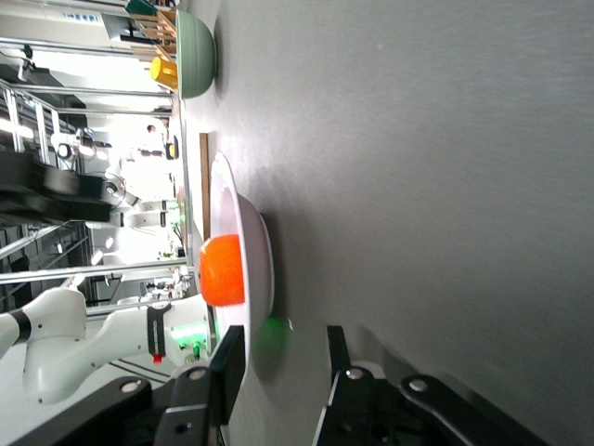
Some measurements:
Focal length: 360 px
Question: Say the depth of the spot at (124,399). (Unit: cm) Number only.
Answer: 10.3

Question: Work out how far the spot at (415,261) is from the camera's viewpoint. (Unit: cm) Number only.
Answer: 13.0

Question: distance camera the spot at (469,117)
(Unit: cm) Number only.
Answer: 10.3

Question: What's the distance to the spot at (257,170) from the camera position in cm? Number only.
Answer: 34.4

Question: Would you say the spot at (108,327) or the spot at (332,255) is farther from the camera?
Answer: spot at (108,327)

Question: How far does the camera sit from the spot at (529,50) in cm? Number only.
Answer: 8.5

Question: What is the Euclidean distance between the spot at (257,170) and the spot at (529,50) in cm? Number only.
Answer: 27.6

